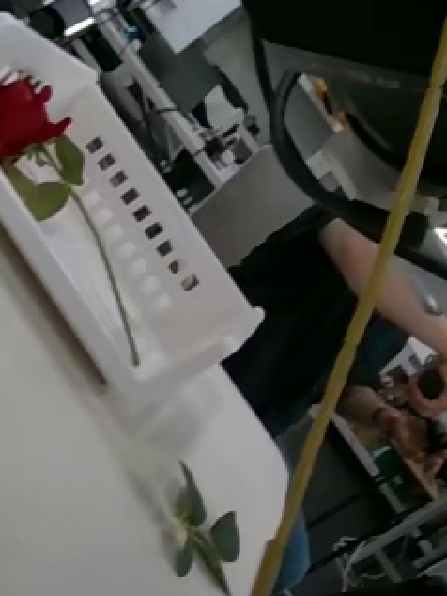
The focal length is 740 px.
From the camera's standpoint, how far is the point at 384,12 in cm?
17.5

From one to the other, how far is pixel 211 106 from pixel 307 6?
372.6cm

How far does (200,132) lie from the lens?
3091 mm

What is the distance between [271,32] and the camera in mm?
185

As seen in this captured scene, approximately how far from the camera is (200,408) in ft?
2.793

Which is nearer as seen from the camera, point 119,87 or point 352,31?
point 352,31

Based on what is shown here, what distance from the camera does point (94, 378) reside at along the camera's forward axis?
64.6 cm

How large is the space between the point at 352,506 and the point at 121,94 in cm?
264.7

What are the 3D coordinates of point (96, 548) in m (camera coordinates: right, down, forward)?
(-0.083, 0.164, 0.483)

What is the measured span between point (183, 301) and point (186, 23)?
2.335 metres

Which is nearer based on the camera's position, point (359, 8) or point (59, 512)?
point (359, 8)

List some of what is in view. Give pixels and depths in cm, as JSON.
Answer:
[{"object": "red rose", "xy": [17, 117], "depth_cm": 70.3}]

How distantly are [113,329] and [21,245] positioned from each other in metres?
0.155

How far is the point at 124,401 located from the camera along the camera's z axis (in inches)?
26.49

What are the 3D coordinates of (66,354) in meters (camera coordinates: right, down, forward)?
(-0.134, 0.048, 0.624)

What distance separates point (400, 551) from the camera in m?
4.401

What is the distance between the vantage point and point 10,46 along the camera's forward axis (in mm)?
679
